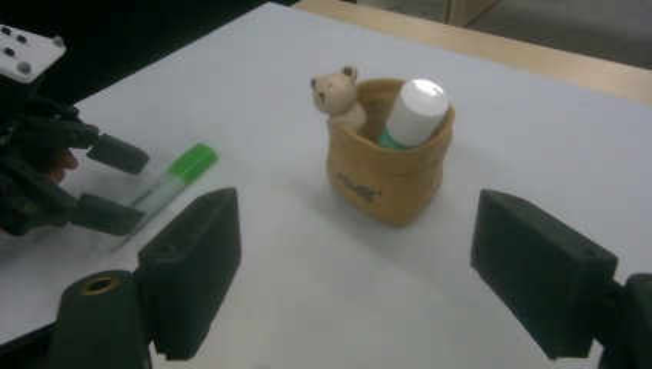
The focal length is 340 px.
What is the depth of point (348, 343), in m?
0.196
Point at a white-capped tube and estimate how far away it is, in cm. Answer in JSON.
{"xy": [415, 108], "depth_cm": 16.4}
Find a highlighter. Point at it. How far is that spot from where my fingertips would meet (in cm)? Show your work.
Where the fingertips would meet: at (352, 204), depth ≈ 11.2 cm
Highlighter: at (165, 186), depth ≈ 28.3 cm
Forward = object depth - fingertip depth = 28.3 - 11.2 = 17.1 cm
Right of the fingertips ≈ -14.5 cm
Down from the fingertips ≈ -0.5 cm
Distance = √(forward² + right² + down²) = √(17.1² + (-14.5)² + (-0.5)²) = 22.4 cm
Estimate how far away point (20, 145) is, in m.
0.230
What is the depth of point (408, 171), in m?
0.196
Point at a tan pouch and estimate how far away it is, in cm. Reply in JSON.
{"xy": [389, 174], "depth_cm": 20.2}
